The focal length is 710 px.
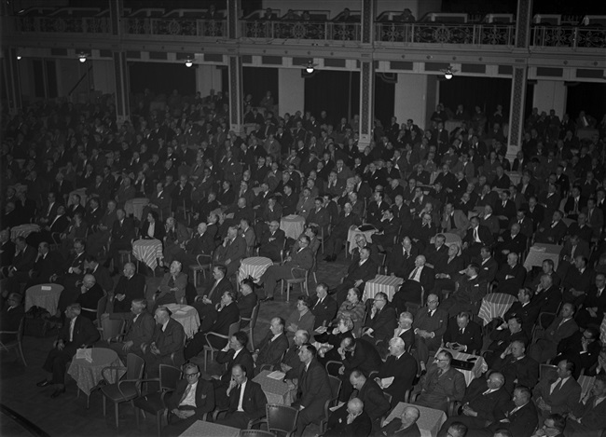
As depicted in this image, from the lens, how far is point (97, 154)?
845 inches

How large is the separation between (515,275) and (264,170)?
29.6 feet

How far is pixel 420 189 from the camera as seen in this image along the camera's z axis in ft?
53.4

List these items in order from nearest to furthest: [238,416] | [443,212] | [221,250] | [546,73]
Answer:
[238,416], [221,250], [443,212], [546,73]

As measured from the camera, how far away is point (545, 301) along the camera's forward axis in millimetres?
11180

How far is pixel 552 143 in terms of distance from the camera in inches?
833

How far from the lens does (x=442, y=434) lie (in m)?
7.61

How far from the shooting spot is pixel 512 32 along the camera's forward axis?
20.6 metres

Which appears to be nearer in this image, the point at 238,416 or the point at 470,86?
the point at 238,416

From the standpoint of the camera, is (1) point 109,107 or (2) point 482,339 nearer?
(2) point 482,339

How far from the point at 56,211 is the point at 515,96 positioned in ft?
42.1

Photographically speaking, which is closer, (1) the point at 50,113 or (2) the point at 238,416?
(2) the point at 238,416

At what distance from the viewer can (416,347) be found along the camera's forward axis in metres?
9.84

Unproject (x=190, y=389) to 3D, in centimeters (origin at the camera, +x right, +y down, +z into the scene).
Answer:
(-137, 209, 872)

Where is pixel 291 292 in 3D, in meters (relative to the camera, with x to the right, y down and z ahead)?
(-0.23, 1.45, 14.03)

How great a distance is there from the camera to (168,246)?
47.2ft

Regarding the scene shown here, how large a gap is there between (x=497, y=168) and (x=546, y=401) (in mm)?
9742

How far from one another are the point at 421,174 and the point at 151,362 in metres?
10.4

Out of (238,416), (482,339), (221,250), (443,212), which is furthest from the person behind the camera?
(443,212)

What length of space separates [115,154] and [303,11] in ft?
30.5

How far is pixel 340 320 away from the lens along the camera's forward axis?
10305 millimetres

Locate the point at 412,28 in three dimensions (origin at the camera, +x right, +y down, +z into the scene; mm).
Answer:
(3323, -5770, 21672)

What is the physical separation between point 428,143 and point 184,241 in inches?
378
